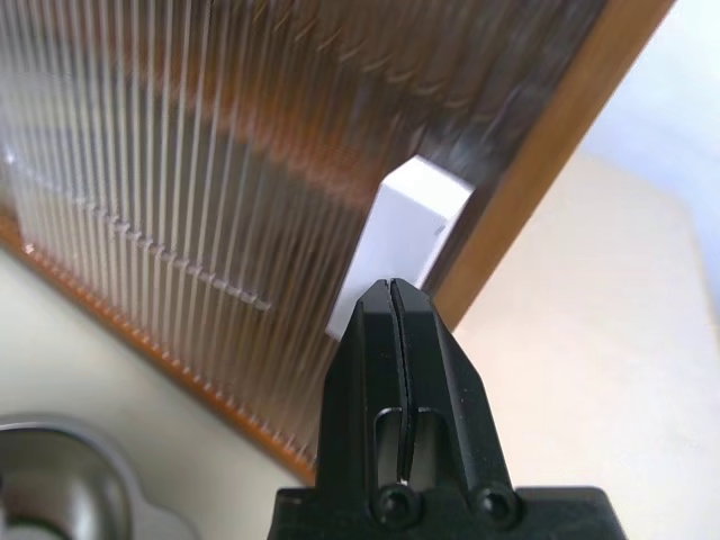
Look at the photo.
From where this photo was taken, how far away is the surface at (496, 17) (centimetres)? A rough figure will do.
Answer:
It's 9 centimetres away.
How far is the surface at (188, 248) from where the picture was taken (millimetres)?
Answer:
The camera is 175 millimetres from the surface at (188, 248).
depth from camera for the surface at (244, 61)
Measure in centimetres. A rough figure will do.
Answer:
12 centimetres from the camera.
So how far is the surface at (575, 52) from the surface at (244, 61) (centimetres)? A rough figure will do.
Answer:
The distance is about 8 centimetres.
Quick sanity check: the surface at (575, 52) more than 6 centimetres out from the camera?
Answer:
yep
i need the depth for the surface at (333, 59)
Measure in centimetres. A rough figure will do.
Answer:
Approximately 11 centimetres.
